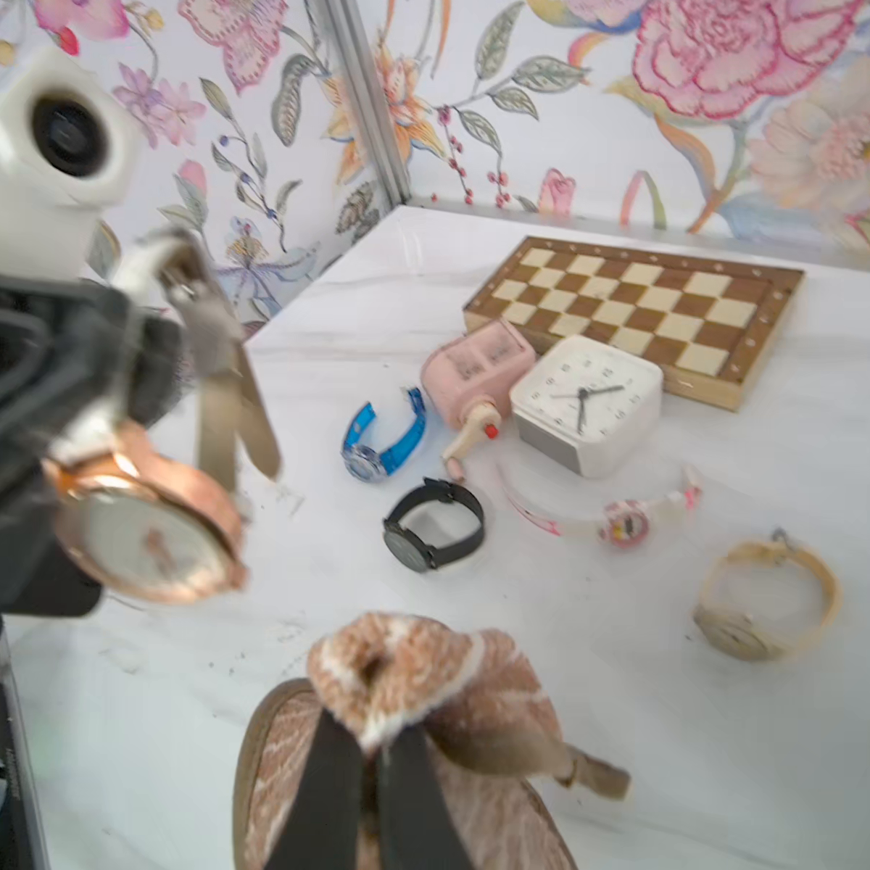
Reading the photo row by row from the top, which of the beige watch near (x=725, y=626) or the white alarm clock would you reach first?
The white alarm clock

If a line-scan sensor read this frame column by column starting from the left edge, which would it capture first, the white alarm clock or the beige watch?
The white alarm clock

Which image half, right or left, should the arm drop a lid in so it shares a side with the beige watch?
Right

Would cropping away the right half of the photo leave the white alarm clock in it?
No

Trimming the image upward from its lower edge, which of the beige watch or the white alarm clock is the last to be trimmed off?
The white alarm clock

